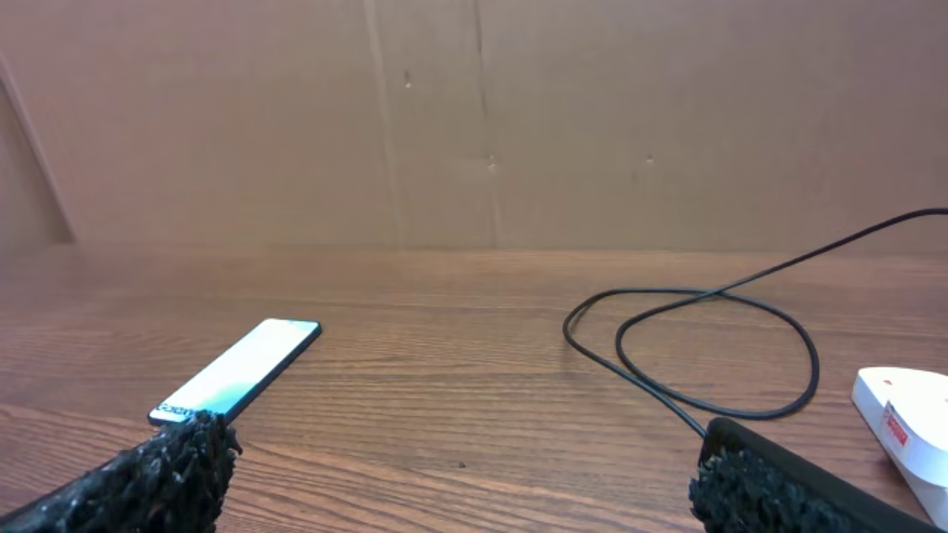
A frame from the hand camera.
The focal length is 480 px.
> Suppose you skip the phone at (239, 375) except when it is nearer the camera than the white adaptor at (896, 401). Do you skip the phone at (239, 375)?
yes
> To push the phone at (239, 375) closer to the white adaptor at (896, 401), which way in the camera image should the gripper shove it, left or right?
right
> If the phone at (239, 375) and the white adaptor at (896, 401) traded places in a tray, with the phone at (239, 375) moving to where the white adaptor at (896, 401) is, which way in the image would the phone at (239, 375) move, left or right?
right
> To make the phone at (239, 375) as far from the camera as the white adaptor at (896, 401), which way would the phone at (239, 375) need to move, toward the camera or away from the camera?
toward the camera
